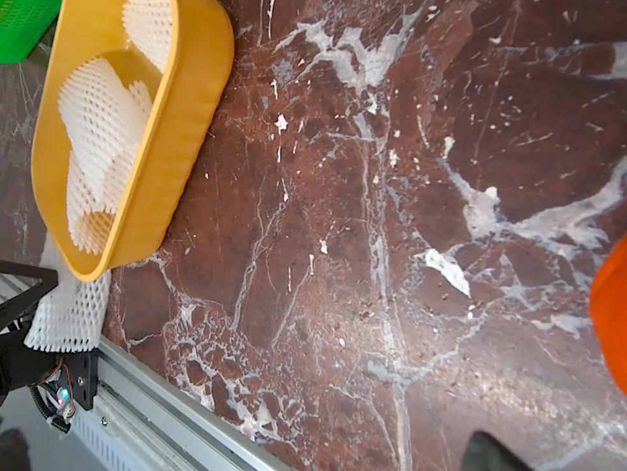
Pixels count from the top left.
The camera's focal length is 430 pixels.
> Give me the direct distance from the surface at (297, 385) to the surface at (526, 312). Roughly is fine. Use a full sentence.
distance from the surface at (297, 385) to the surface at (526, 312) is roughly 149 mm
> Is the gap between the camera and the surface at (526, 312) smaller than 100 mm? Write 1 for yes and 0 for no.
0
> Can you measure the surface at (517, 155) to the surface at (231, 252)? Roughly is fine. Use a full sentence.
The 3D distance between the surface at (517, 155) and the surface at (231, 252) comes to 197 mm.
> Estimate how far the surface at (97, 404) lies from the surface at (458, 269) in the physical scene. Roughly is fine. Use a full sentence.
A string stretched from the surface at (458, 269) to the surface at (97, 404) would measure 419 mm.
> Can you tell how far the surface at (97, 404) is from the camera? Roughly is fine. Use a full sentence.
Looking through the camera, the surface at (97, 404) is about 465 mm away.
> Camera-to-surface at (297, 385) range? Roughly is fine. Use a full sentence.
The camera is separated from the surface at (297, 385) by 304 mm.
